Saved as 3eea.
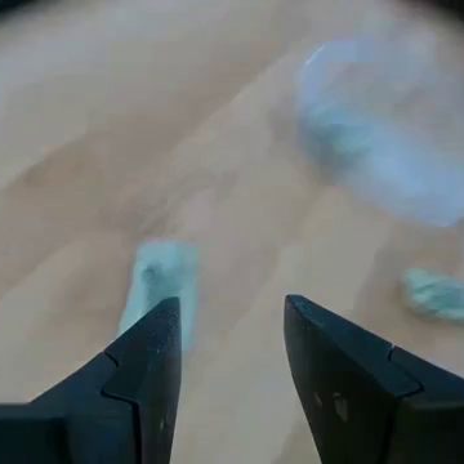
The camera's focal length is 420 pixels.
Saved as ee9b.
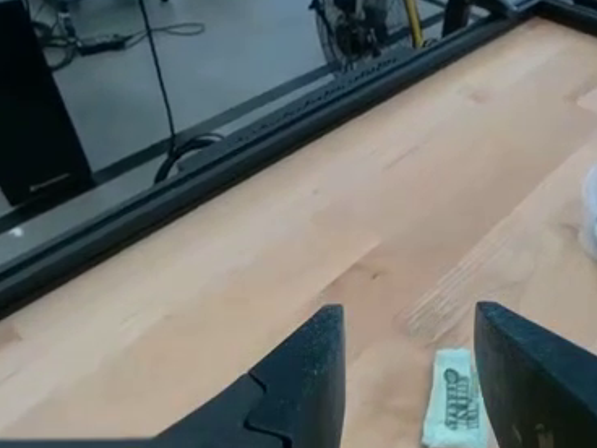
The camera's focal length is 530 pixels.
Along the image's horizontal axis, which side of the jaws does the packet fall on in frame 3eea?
Left
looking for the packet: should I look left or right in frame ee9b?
Right
